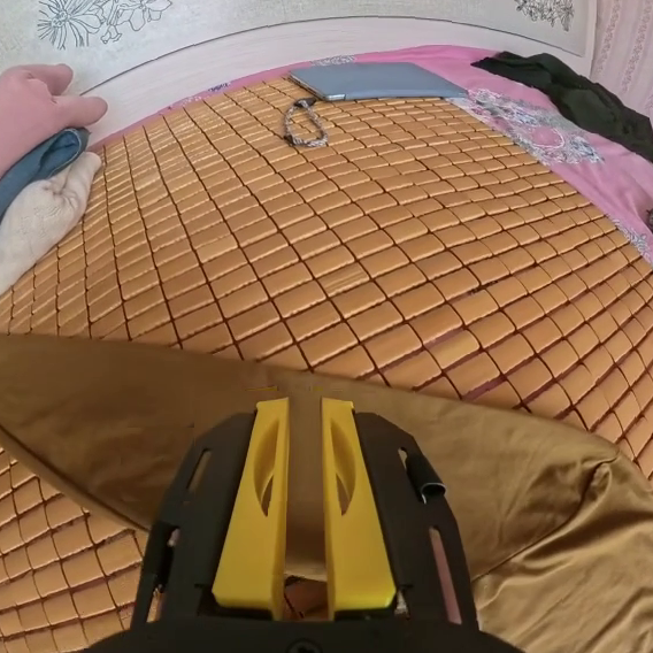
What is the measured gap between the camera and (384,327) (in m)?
0.232

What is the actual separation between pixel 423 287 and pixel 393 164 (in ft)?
0.607

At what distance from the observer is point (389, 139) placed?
38.9 centimetres

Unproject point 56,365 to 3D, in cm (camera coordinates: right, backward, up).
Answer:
(-24.0, -22.7, -2.1)

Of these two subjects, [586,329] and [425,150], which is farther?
[425,150]

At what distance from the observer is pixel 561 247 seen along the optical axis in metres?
0.288

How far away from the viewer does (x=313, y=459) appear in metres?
0.185

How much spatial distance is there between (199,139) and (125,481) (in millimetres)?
447

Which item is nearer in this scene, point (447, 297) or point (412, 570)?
point (412, 570)

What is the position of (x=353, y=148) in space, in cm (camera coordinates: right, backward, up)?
(3.5, -37.2, 21.7)

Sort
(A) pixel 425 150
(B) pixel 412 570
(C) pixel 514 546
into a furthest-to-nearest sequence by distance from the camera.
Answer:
(A) pixel 425 150 → (C) pixel 514 546 → (B) pixel 412 570

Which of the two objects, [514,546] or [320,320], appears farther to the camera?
[320,320]

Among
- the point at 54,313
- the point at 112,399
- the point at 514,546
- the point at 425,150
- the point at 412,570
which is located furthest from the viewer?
the point at 425,150

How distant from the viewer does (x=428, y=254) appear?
272 mm

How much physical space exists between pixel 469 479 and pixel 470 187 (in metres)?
0.305

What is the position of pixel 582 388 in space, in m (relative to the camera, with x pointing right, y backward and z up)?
(0.199, -0.205, -0.036)

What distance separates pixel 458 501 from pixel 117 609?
23.3 centimetres

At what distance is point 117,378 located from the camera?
215mm

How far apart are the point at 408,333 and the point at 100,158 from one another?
22.25 inches

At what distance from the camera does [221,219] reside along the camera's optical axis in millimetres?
307

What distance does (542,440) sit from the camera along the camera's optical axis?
7.24 inches

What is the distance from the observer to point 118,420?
197 mm

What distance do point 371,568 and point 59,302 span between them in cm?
36.5
